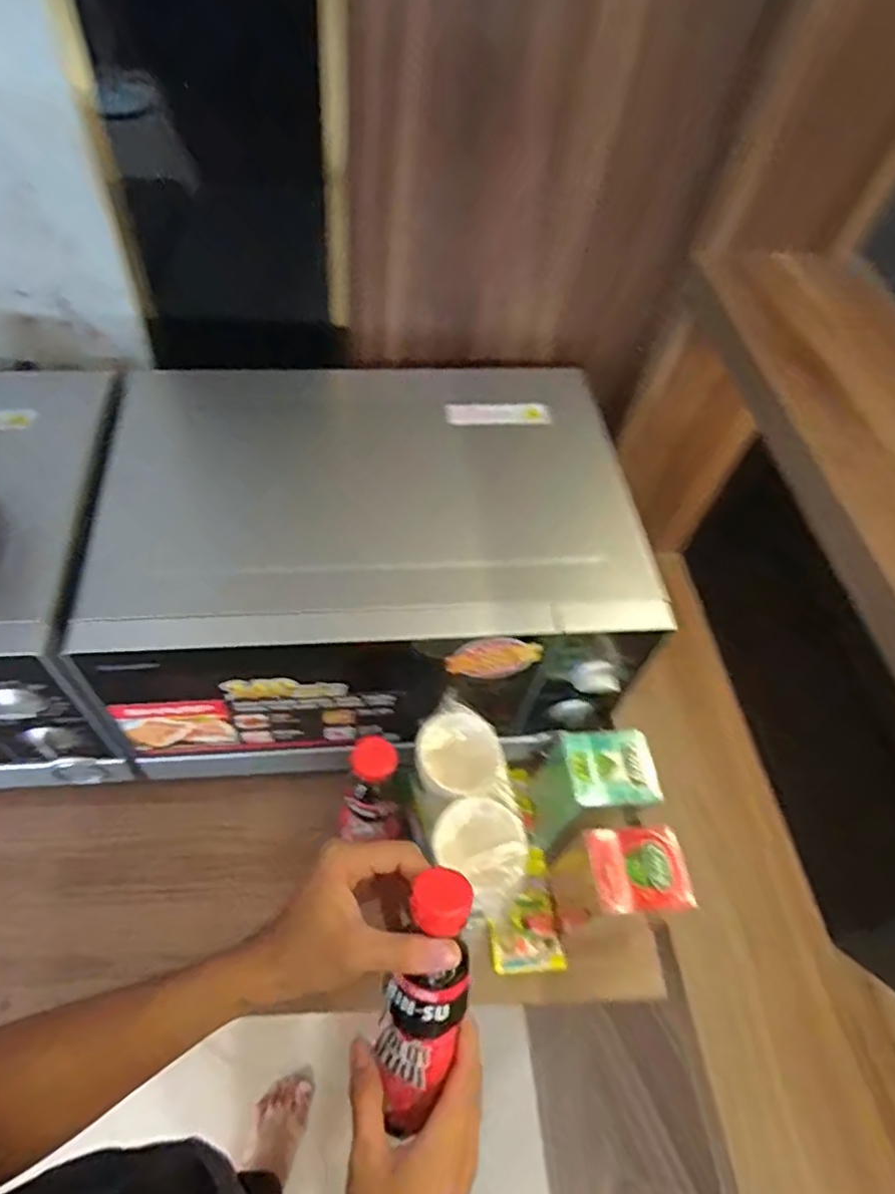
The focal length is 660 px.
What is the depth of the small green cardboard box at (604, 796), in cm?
67.4
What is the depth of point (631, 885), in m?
0.59
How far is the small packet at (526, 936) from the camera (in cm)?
65.7
